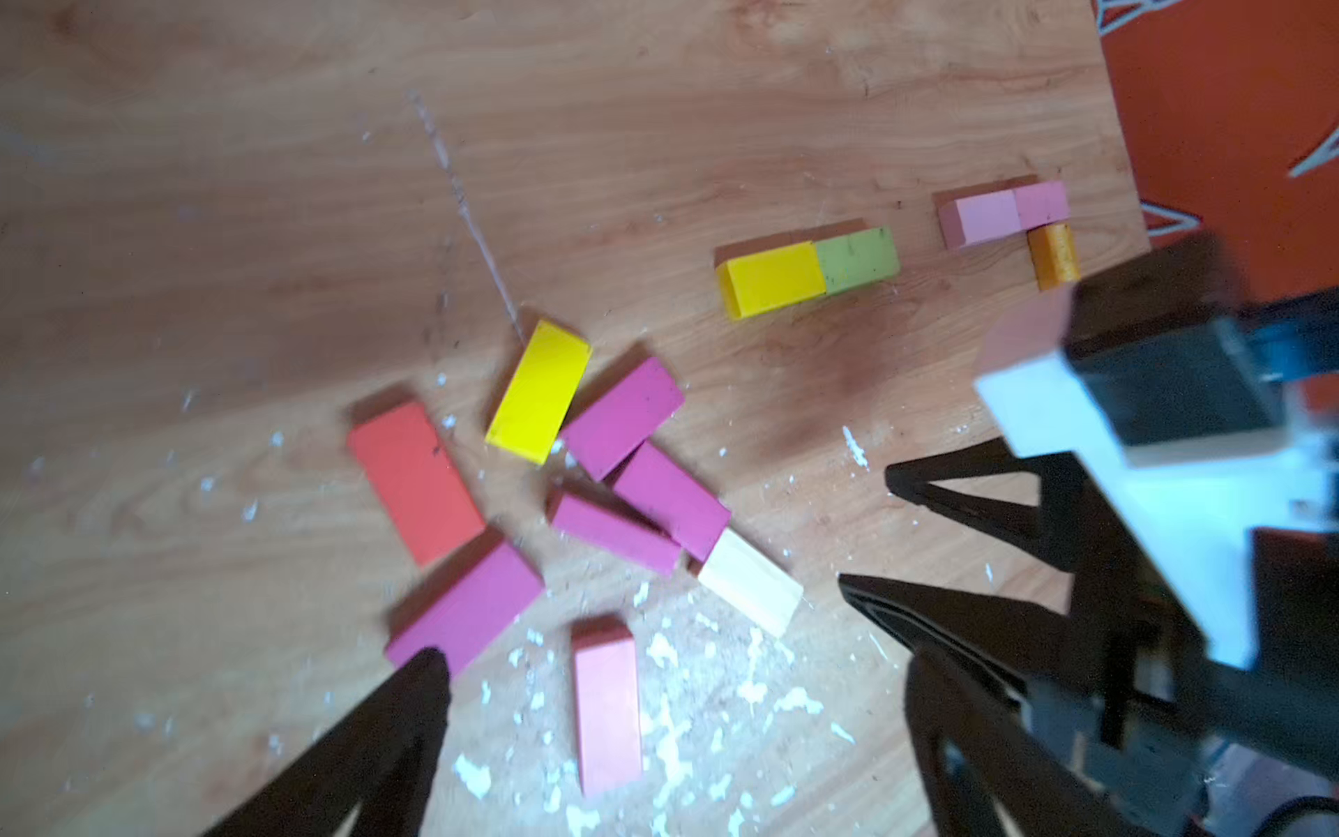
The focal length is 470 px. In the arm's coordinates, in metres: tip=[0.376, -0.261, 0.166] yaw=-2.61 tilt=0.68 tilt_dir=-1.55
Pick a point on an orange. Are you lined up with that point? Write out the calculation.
Orange: pixel (1054, 257)
Going straight down, the gripper lands at: (568, 550)
Gap right in the picture ≈ 0.352 m
Gap up in the picture ≈ 0.182 m
Picture right, in the arm's axes = (cos(yaw), sin(yaw)) = (cos(-2.61), sin(-2.61)) = (-0.862, -0.507)
Picture up, in the arm's axes = (-sin(yaw), cos(yaw)) = (0.507, -0.862)
Move = gap right × picture right + gap up × picture up = 0.352 × (-0.862, -0.507) + 0.182 × (0.507, -0.862) = (-0.211, -0.335) m
Goal = tip + move = (0.376, -0.261) + (-0.211, -0.335) = (0.165, -0.596) m
Distance to move = √((-0.211)² + (-0.335)²) = 0.396 m
Lined up (within 0.02 m)? 0.396 ≥ 0.02, so no
